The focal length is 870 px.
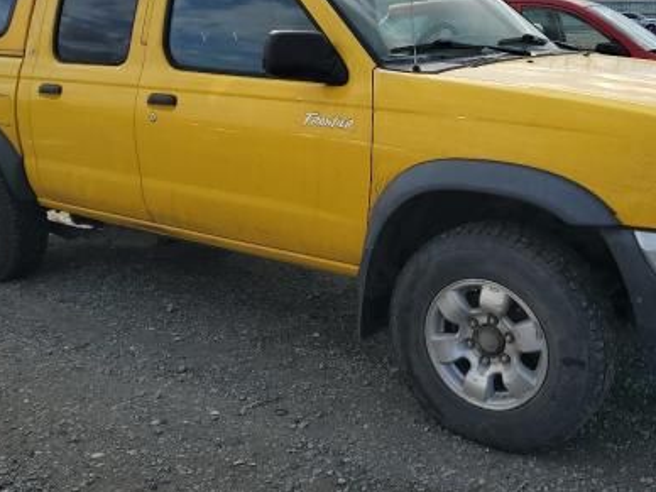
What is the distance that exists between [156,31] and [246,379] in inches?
67.1

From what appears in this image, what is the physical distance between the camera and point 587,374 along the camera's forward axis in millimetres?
2991

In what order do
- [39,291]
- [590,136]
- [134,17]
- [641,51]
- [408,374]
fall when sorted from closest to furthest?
[590,136], [408,374], [134,17], [39,291], [641,51]

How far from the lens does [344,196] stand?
11.6ft

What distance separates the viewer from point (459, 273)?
3.21m

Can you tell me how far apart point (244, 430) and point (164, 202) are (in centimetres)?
125

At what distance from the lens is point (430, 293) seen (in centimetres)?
331

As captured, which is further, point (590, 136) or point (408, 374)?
point (408, 374)

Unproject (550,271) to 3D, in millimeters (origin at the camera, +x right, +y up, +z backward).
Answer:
(774, -88, -2996)

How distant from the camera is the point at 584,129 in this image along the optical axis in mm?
2854

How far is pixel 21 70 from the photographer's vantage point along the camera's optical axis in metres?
4.76

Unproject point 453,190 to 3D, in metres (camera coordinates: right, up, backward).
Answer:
(0.46, 0.20, -3.15)

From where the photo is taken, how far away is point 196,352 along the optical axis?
4.30m

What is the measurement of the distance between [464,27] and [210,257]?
2574 mm

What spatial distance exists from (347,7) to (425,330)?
1.38 m

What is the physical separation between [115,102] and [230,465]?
1930mm

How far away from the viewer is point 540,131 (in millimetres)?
2950

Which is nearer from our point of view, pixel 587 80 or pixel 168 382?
pixel 587 80

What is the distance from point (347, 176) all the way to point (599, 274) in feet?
3.45

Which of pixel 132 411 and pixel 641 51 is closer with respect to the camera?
pixel 132 411

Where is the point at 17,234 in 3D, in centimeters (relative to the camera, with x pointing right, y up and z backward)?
(-180, 7, -510)

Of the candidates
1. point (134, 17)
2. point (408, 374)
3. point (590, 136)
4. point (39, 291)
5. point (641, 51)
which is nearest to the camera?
point (590, 136)

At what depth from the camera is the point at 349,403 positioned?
3.76 metres
